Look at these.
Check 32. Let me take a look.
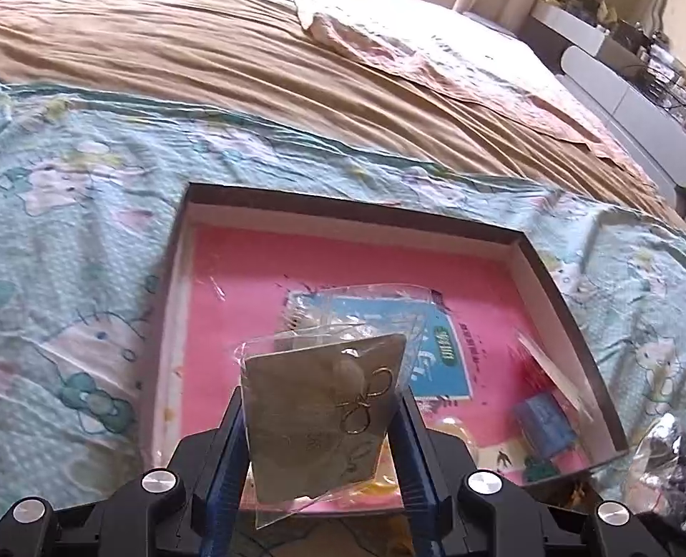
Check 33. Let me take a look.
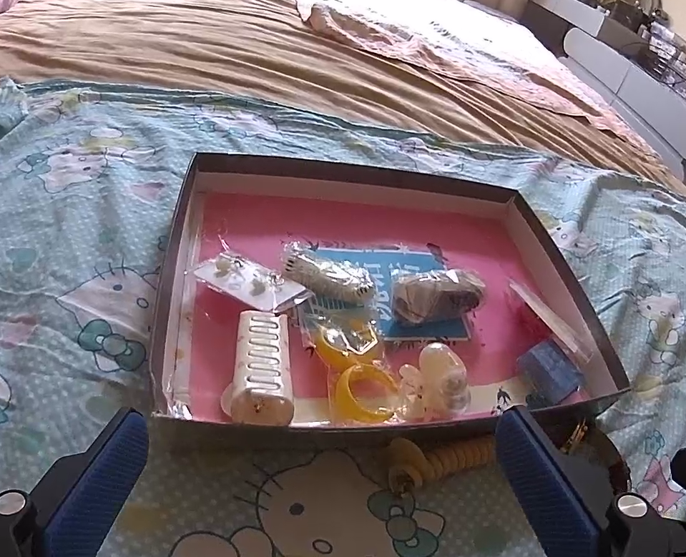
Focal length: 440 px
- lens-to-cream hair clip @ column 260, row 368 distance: 200 mm
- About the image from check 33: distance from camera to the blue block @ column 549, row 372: 265 mm
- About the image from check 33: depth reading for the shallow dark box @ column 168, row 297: 240 mm
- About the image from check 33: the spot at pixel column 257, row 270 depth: 274 mm
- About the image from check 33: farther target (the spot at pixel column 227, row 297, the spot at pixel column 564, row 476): The spot at pixel column 227, row 297
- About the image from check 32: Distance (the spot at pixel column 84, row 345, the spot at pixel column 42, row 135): 266 mm
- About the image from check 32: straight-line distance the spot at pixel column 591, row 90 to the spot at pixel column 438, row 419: 2164 mm
